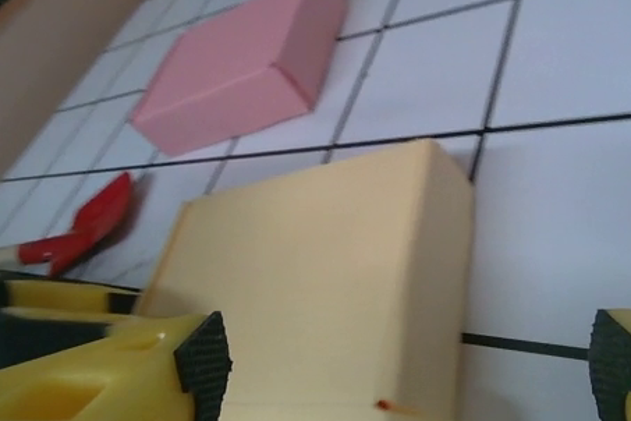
**Question:** The pink box at (x=248, y=70) is how far from the camera?
**Answer:** Measured from the camera, the pink box at (x=248, y=70) is 35.1 cm away.

**Question:** How long would the pink box at (x=248, y=70) be if I held it up to a ruler?
**Answer:** The longest side of the pink box at (x=248, y=70) is approximately 16.9 cm.

